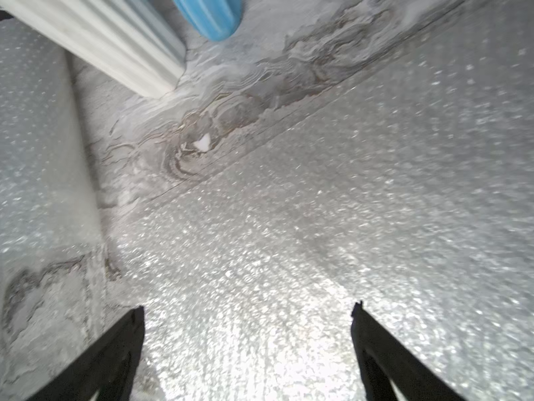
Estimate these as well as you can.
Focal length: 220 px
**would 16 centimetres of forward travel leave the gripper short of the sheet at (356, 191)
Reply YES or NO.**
NO

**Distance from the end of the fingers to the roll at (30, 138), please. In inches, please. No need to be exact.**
13 inches

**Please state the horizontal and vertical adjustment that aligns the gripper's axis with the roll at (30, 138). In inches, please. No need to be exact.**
left by 10 inches and up by 1 inch

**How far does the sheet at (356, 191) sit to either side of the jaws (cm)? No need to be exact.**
right by 9 centimetres

